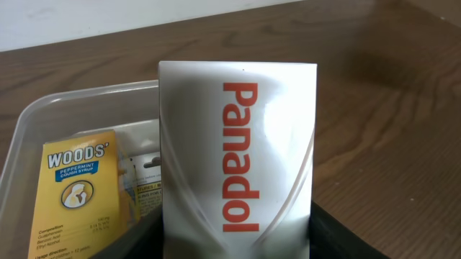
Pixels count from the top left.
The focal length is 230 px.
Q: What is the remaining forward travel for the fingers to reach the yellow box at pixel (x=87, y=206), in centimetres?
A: 1.9 cm
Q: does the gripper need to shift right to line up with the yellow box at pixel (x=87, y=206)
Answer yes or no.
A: No
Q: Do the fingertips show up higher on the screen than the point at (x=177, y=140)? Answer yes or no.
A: No
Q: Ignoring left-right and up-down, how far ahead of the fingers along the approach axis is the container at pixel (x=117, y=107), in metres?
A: 0.079 m
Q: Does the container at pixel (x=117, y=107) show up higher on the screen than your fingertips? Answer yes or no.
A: Yes
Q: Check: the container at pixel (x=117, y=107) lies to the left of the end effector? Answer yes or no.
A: Yes
